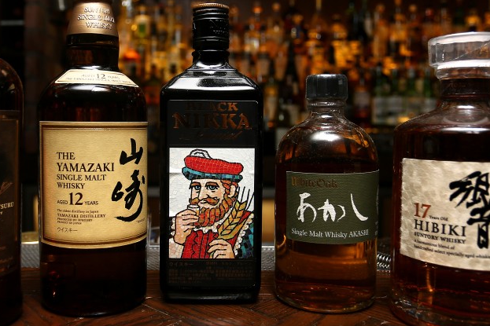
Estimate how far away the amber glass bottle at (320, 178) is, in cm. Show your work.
Edges: (326, 73), (326, 312)
Physical size ≈ 28.0 cm
Size in pixels = 312 - 73 = 239 px
Focal length ≈ 470 px
Distance from the camera = focal length × physical size / size in pixels = 470 × 28.0 / 239 = 55.1 cm
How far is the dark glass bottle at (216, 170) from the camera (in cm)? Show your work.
Edges: (210, 2), (210, 302)
Physical size ≈ 36.3 cm
Size in pixels = 302 - 2 = 300 px
Distance from the camera = focal length × physical size / size in pixels = 470 × 36.3 / 300 = 56.9 cm
